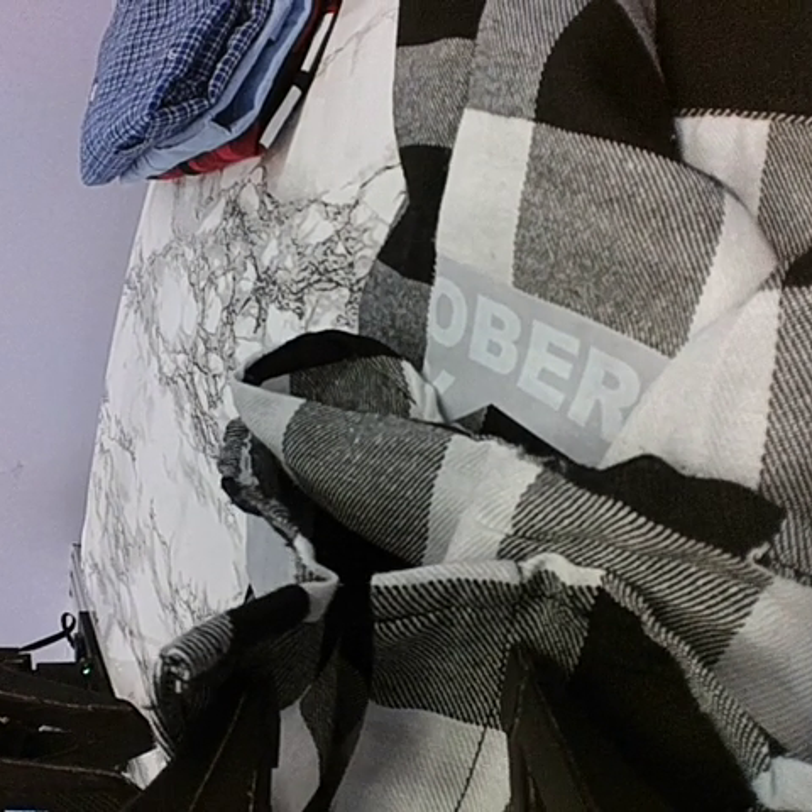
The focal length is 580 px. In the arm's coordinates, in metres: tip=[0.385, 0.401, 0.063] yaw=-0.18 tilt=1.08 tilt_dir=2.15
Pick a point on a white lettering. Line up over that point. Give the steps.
White lettering: pixel (540, 362)
Where the gripper would land: (443, 683)
Error right in the image ≈ 0.014 m
Error up in the image ≈ 0.064 m
Image right, in the arm's axes = (cos(yaw), sin(yaw)) = (cos(-0.18), sin(-0.18)) = (0.984, -0.179)
Image up, in the arm's axes = (-sin(yaw), cos(yaw)) = (0.179, 0.984)
Move = error right · image right + error up · image up = 0.014 · (0.984, -0.179) + 0.064 · (0.179, 0.984) = (0.025, 0.060) m
Goal = tip + move = (0.385, 0.401) + (0.025, 0.060) = (0.410, 0.461) m
Length of the move = √(0.025² + 0.060²) = 0.065 m
Lined up already (within 0.02 m)? 0.065 ≥ 0.02, so no
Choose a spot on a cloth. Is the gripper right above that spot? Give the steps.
Cloth: pixel (173, 54)
Where the gripper would land: (443, 683)
Error right in the image ≈ -0.117 m
Error up in the image ≈ 0.238 m
Image right, in the arm's axes = (cos(yaw), sin(yaw)) = (cos(-0.18), sin(-0.18)) = (0.984, -0.179)
Image up, in the arm's axes = (-sin(yaw), cos(yaw)) = (0.179, 0.984)
Move = error right · image right + error up · image up = -0.117 · (0.984, -0.179) + 0.238 · (0.179, 0.984) = (-0.073, 0.255) m
Goal = tip + move = (0.385, 0.401) + (-0.073, 0.255) = (0.312, 0.656) m
Length of the move = √((-0.073)² + 0.255²) = 0.265 m
Lined up (within 0.02 m)? 0.265 ≥ 0.02, so no
